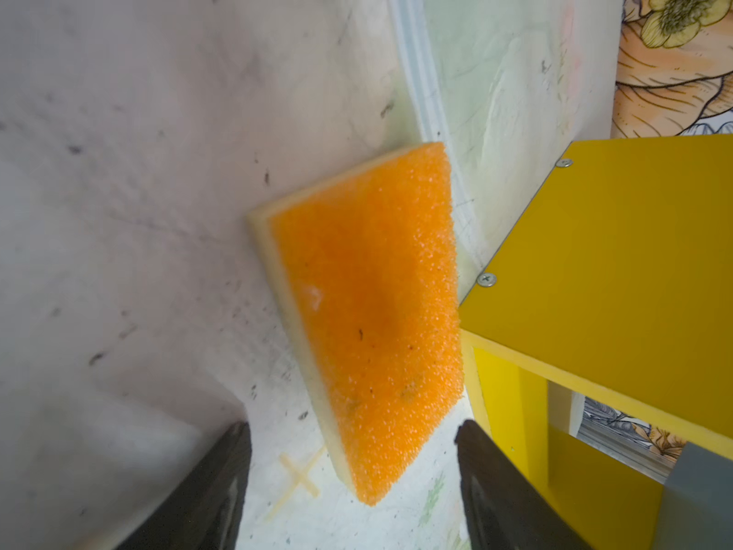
How far away from the viewer does pixel 529,116 sit? Give it in cm. -> About 19.4 centimeters.
If you measured straight from pixel 529,116 to pixel 624,252 with a ruler, what would you get? Give it in cm. -> About 9.2 centimeters.
Tell me the distance from the viewpoint to pixel 595,438. Give it in cm. -> About 77.3 centimeters.
Guess how far pixel 296,494 is from the lens. Give it in cm. -> About 12.2 centimeters.
How far into the scene is pixel 709,206, counting from the camera? Give it in cm. -> About 17.0 centimeters.
How long would a straight line from pixel 595,438 to pixel 485,56 be? Give it in cm. -> About 92.1 centimeters.
Let me know the depth of pixel 309,448. Give it in cm. -> About 12.1 centimeters.
